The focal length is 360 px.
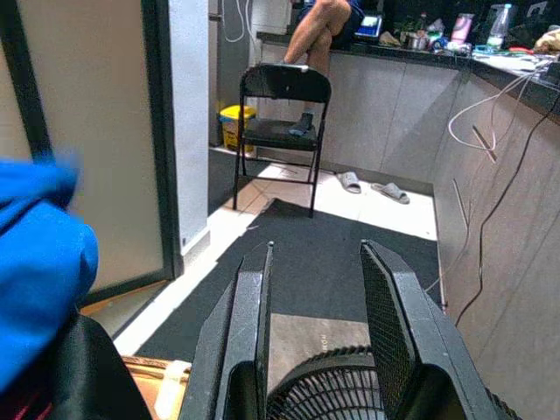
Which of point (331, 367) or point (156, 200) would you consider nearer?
point (331, 367)

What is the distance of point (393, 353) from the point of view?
7.7cm

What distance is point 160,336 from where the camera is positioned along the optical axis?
102.7 cm

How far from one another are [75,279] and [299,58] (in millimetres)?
1538

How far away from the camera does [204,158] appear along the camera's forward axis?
3.954 ft

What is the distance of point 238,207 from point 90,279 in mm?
1439

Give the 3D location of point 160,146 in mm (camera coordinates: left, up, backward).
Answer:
(347, 170, -1014)

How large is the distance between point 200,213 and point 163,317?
376 millimetres

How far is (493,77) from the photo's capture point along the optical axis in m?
1.235

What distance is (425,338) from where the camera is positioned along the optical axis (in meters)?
0.070

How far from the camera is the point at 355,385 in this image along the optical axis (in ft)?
1.256

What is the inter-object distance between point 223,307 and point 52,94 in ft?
2.980

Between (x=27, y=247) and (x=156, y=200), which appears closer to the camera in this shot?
(x=27, y=247)

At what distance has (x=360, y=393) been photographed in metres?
0.382

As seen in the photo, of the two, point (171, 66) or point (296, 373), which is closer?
point (296, 373)

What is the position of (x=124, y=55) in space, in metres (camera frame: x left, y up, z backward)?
(0.385, 0.369, -0.866)

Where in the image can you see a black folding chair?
(278, 115)

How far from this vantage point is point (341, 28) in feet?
5.247
